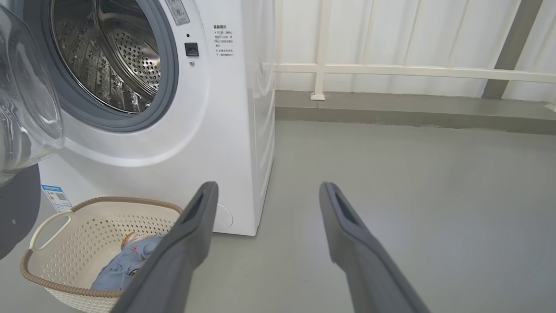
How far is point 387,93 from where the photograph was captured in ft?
4.495

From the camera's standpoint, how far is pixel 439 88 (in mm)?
1331

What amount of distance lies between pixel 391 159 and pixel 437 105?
0.493m

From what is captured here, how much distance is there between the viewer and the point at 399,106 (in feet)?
4.042

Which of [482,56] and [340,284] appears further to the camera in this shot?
[482,56]

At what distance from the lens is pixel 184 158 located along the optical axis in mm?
523

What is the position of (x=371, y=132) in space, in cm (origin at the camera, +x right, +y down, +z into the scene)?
(40.4, -10.3, 114.8)

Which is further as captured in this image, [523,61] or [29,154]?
[523,61]

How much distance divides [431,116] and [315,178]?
0.689m

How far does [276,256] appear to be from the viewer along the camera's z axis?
61.4 cm

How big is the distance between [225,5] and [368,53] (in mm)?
975

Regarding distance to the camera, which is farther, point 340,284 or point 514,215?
point 514,215

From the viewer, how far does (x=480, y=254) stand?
2.059ft

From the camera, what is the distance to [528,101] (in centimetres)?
127.7

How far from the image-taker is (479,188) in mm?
838

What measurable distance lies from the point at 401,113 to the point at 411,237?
2.263ft

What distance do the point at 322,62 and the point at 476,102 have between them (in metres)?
0.772

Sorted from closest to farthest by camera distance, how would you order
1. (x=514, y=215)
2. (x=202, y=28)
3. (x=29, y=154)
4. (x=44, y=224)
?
1. (x=29, y=154)
2. (x=202, y=28)
3. (x=44, y=224)
4. (x=514, y=215)

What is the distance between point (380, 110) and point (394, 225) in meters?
0.643

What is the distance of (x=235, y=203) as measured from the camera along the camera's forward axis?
580 millimetres

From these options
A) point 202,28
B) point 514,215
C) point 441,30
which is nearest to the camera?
point 202,28

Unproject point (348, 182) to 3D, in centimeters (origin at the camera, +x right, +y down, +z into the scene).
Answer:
(22.7, 8.3, 85.8)

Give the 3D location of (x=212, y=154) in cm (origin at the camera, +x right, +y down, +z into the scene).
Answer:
(-13.2, -0.4, 51.0)
